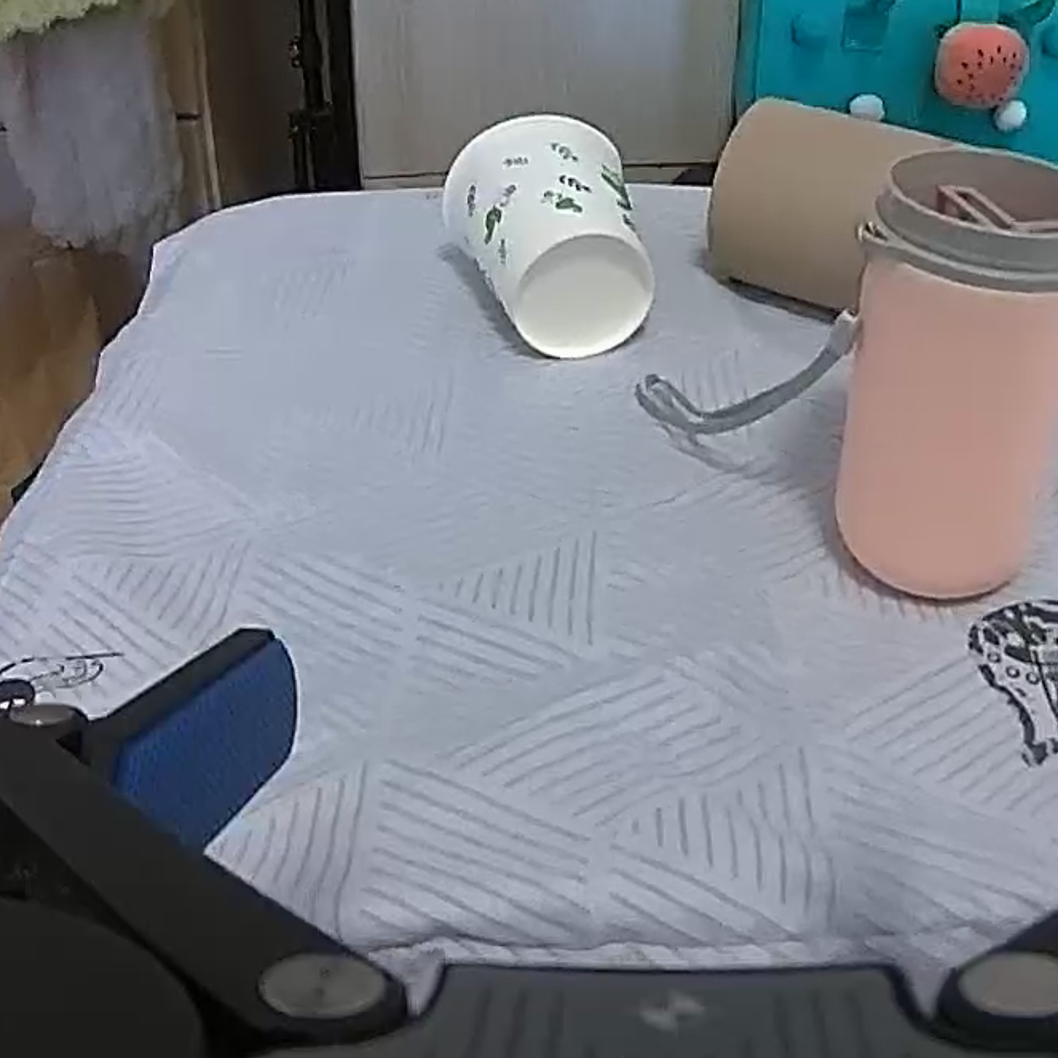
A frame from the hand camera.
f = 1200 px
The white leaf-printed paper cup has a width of 6.0 centimeters.
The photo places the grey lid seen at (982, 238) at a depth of 27.3 centimeters.
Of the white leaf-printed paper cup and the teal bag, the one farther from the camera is the teal bag.
